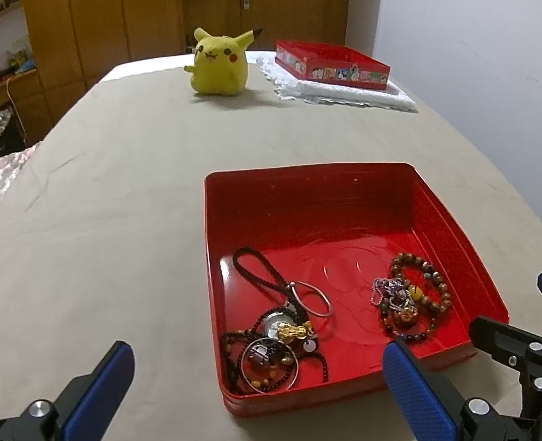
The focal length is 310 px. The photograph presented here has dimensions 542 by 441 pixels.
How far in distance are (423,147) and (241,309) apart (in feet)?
1.586

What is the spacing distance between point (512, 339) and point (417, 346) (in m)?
0.156

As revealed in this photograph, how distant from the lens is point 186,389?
0.216 metres

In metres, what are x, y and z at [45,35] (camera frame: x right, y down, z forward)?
(-1.498, -1.335, 1.404)

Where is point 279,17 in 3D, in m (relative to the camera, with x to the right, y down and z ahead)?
(0.090, -1.736, 2.230)

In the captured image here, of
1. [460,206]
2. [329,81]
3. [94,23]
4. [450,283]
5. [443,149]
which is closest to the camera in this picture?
[450,283]

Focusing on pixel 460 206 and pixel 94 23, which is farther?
pixel 94 23

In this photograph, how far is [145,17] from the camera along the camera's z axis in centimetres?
155.8

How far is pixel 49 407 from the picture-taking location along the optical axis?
0.052 meters

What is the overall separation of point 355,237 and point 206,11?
2.209 meters

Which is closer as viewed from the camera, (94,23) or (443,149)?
(443,149)

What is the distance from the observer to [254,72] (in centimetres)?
79.9

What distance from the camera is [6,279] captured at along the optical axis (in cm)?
27.7

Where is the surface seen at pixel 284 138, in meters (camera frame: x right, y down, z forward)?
(0.023, -0.138, 0.511)

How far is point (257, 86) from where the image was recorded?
0.709m

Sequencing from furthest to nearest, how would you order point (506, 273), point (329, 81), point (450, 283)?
point (329, 81) → point (506, 273) → point (450, 283)

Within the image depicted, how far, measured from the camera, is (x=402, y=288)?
281 mm

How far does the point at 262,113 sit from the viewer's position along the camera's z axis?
0.586m

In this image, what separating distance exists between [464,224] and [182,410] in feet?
1.386

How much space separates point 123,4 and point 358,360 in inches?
86.10

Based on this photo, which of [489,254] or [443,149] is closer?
[489,254]

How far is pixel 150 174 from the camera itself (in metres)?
0.425

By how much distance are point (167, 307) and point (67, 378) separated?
0.402 feet
